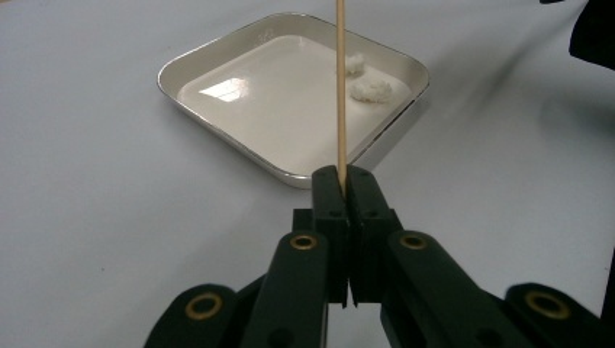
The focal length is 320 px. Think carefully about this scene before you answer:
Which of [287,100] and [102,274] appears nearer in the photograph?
[102,274]

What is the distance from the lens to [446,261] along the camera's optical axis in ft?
0.206

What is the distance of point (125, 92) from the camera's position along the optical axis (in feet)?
0.739

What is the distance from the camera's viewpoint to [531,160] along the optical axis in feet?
0.663

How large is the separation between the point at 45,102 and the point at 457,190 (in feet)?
0.901

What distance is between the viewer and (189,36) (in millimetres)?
280

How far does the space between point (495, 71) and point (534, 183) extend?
12.5 centimetres

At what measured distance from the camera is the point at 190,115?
0.641ft

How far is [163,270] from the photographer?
0.472 feet

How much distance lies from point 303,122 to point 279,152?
0.105 ft

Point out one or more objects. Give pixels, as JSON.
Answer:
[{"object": "thin wooden skewer", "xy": [341, 93]}]

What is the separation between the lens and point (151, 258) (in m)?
0.147

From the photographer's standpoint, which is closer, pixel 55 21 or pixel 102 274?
pixel 102 274

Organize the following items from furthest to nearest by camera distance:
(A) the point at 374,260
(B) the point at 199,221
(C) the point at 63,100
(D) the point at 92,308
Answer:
(C) the point at 63,100
(B) the point at 199,221
(D) the point at 92,308
(A) the point at 374,260

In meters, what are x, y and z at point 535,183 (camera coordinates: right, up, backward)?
(0.138, -0.006, -0.190)

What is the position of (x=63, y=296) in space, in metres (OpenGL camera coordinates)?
(-0.105, -0.053, -0.134)

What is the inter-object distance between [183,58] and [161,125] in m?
0.054

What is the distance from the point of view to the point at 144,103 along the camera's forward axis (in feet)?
0.715
